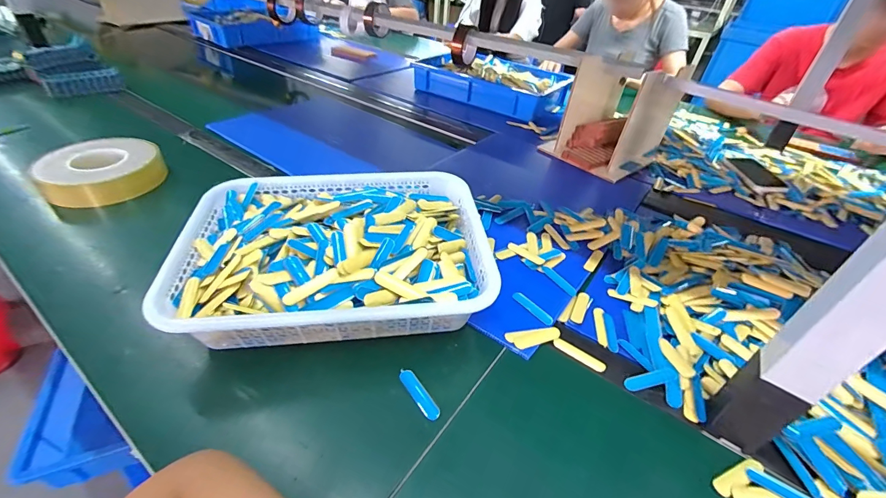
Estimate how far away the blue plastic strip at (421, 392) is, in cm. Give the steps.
Edge pixels: (402, 369), (437, 419)
True size: about 6.3 cm
Size in pixels = sqrt((437 - 402)^2 + (419 - 369)^2) = 61 px
Focal length: about 390 px
Depth = focal length * true size / size in pixels = 390 * 6.3 / 61 = 40.3 cm
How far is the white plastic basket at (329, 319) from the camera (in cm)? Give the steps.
Edge pixels: (142, 299), (499, 274)
True size: about 46.1 cm
Size in pixels = sqrt((499 - 142)^2 + (299 - 274)^2) = 358 px
Depth = focal length * true size / size in pixels = 390 * 46.1 / 358 = 50.2 cm
